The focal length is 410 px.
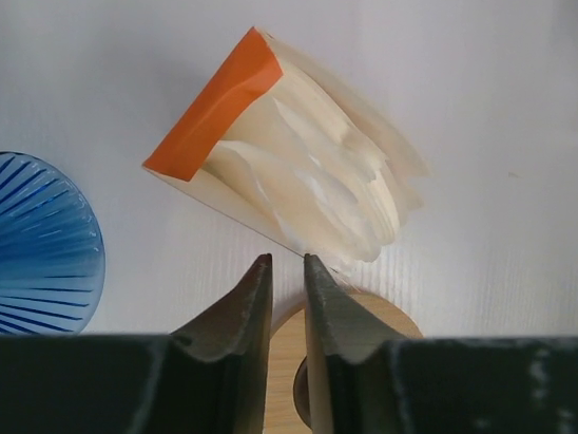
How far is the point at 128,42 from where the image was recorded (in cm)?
23.2

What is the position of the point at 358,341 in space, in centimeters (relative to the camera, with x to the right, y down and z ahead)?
(1.3, 2.3, 7.5)

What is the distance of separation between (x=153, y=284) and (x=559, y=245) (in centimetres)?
28.3

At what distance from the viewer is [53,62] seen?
0.23 m

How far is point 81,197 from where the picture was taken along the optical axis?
0.23 m

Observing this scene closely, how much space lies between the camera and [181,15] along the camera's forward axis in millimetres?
236

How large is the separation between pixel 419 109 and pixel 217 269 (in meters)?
0.17

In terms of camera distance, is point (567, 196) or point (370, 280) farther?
point (567, 196)

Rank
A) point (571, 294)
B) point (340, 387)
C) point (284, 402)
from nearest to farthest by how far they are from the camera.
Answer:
point (340, 387), point (284, 402), point (571, 294)

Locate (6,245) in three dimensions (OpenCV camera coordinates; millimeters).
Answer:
(-152, 15, 221)

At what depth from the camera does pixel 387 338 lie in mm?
77

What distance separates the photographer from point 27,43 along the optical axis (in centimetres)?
22.2

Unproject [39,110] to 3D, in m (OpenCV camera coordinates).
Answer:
(-0.137, -0.059, 0.226)

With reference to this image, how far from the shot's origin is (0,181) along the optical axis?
7.78 inches

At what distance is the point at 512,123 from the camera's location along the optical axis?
282 millimetres

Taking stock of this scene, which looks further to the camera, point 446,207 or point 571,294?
point 571,294

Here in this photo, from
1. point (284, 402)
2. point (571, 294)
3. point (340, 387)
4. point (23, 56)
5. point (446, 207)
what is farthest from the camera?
point (571, 294)

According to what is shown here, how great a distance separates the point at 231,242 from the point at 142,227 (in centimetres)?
5.2

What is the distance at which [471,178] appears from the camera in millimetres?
279

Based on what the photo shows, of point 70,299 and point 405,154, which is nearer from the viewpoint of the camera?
point 70,299

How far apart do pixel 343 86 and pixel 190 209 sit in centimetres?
12.2

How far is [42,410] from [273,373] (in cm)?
23.6

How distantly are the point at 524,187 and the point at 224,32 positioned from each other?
0.23 m
